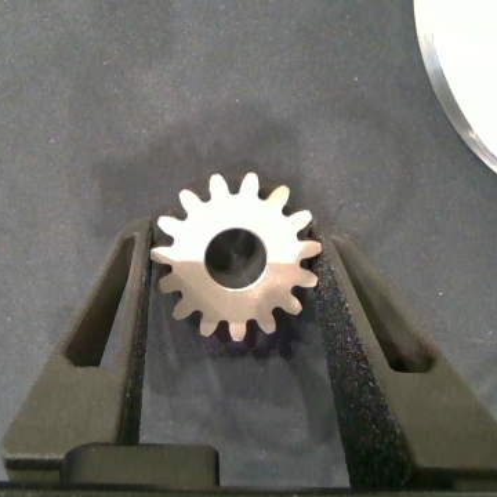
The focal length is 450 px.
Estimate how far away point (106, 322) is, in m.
0.096
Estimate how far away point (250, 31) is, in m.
0.125
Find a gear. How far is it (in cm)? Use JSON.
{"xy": [236, 254], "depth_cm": 13.0}
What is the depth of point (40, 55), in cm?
12.4
